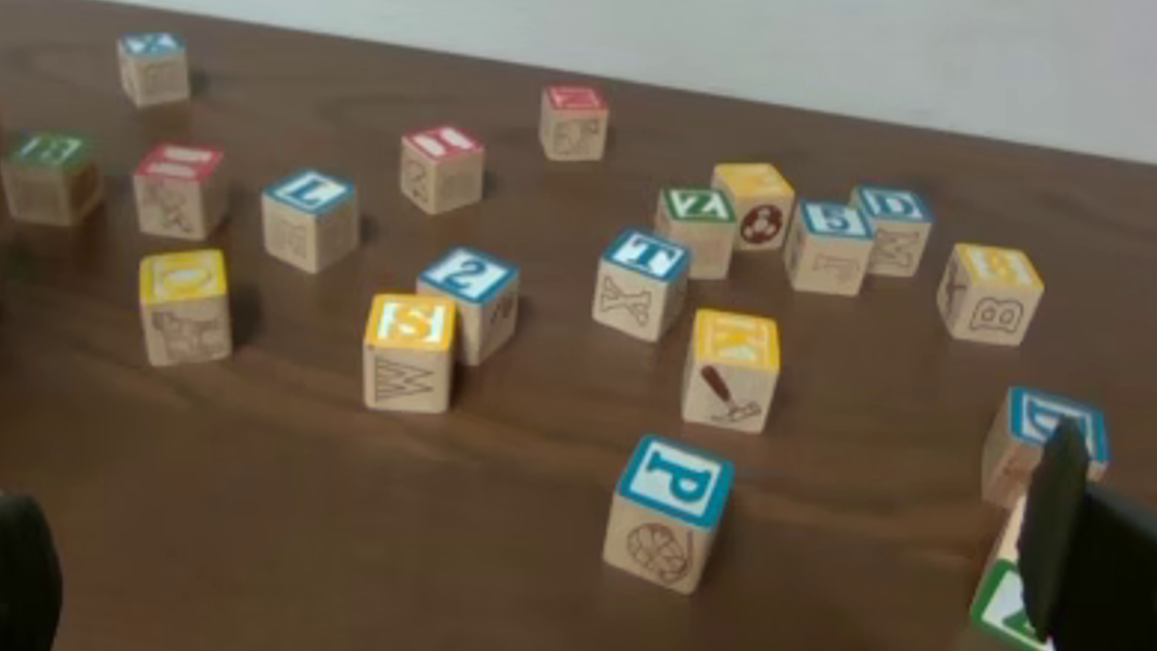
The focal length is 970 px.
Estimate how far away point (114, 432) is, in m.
0.329
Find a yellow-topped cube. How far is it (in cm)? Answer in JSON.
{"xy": [414, 319], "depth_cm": 34.6}
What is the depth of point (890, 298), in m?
0.438
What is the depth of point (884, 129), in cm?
59.1
